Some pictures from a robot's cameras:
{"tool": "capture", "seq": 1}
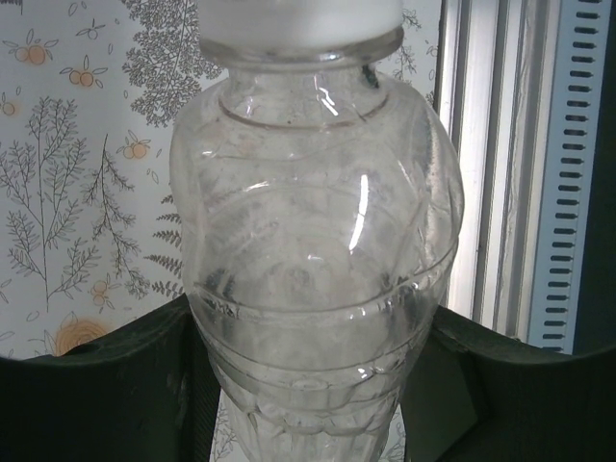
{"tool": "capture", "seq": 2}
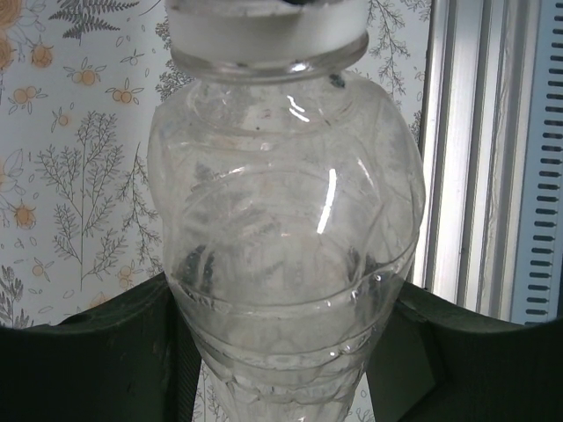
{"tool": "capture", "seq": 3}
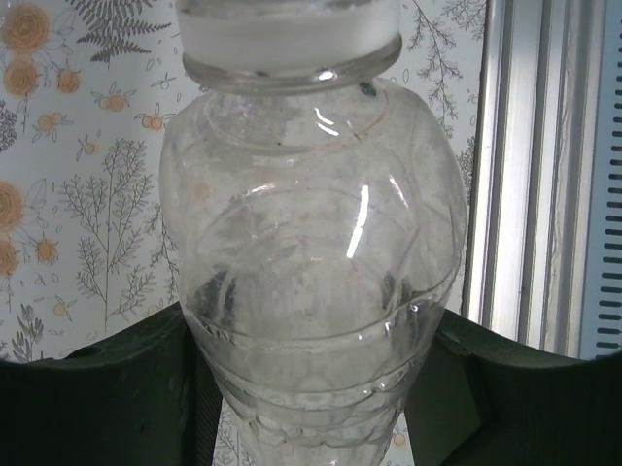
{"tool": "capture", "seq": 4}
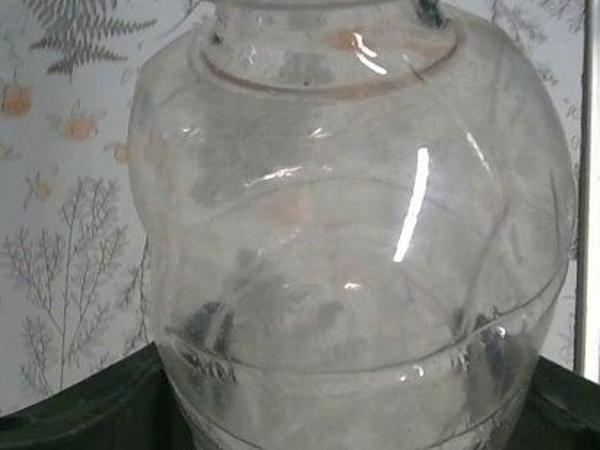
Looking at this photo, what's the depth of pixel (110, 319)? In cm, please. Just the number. 32.9
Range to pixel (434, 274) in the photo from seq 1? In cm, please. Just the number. 30.4
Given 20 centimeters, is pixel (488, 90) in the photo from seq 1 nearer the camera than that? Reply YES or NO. NO.
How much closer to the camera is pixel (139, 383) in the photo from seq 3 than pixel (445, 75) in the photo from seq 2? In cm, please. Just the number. 22.4
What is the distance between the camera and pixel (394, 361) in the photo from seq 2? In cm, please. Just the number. 8.9
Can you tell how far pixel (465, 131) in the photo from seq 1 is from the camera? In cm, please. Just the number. 28.9
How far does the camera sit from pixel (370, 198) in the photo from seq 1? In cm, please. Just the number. 28.6
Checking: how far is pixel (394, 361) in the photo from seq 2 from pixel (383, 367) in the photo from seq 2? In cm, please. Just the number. 1.2
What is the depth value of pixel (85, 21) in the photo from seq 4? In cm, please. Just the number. 35.6
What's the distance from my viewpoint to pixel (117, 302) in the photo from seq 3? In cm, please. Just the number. 30.4
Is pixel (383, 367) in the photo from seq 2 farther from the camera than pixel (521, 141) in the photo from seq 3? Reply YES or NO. NO.
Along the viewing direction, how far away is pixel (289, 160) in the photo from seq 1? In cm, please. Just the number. 27.9
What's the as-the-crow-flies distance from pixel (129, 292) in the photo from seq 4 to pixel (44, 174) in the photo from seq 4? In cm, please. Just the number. 8.7
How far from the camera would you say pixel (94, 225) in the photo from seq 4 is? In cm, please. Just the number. 33.8
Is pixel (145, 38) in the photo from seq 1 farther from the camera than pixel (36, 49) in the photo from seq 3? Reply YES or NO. NO.
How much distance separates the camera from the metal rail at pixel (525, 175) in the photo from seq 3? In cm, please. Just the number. 29.8
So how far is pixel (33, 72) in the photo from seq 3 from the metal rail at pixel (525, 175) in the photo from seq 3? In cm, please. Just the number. 40.5
